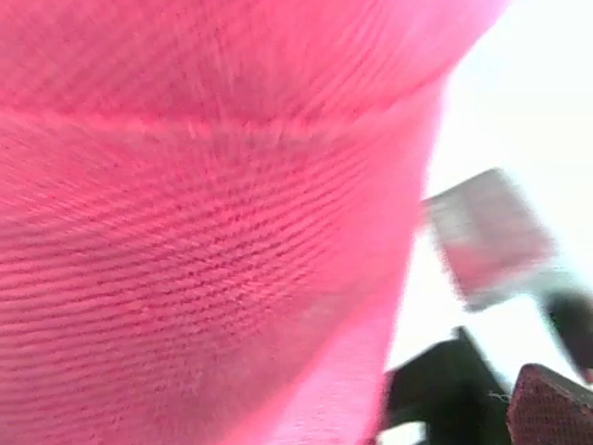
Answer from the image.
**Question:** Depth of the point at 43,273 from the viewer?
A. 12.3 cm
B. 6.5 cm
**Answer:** B. 6.5 cm

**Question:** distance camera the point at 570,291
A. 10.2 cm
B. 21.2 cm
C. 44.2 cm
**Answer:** A. 10.2 cm

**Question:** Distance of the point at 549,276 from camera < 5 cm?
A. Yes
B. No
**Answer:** B. No

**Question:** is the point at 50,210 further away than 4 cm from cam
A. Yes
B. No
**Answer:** A. Yes

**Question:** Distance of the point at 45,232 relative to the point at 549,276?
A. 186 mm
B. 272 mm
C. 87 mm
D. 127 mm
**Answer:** C. 87 mm

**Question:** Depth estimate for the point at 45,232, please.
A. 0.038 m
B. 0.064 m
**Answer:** B. 0.064 m

